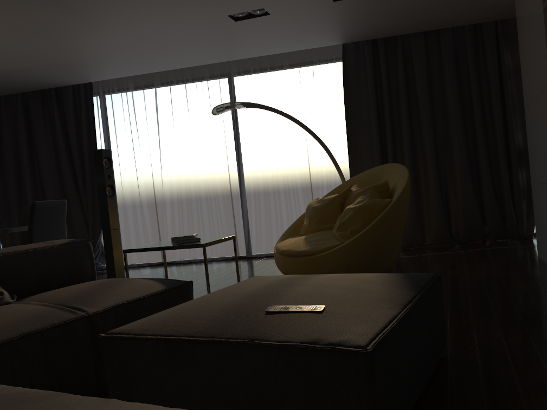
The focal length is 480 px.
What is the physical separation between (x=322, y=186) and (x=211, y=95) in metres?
1.93

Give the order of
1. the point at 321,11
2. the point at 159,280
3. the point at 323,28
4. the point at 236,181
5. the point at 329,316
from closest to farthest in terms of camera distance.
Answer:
1. the point at 329,316
2. the point at 159,280
3. the point at 321,11
4. the point at 323,28
5. the point at 236,181

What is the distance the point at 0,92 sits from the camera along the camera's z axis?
6627mm

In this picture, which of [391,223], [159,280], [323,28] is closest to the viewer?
[159,280]

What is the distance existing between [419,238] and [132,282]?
387 cm

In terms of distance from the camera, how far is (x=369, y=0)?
14.0 ft

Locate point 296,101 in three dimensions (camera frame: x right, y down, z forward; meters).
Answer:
(0.30, -1.36, 6.21)

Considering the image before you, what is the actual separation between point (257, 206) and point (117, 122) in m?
2.29

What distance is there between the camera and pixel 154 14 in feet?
14.2

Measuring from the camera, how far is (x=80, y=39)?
482 centimetres

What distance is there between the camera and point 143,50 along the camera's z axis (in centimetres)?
529

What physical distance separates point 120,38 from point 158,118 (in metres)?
1.84

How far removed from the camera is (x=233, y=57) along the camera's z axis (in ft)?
18.9

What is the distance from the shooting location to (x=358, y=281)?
77.3 inches

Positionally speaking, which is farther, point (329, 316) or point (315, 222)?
point (315, 222)

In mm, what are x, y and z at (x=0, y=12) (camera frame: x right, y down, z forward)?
(-2182, -1549, 4089)

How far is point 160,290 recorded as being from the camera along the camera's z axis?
2579mm

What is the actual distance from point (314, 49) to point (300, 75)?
38cm

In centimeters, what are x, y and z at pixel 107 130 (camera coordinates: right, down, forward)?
(-230, -104, 695)

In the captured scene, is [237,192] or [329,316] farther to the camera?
[237,192]

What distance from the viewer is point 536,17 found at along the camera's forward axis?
3344 millimetres

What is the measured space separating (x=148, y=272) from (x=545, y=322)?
15.9 feet

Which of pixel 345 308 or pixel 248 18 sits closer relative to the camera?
pixel 345 308
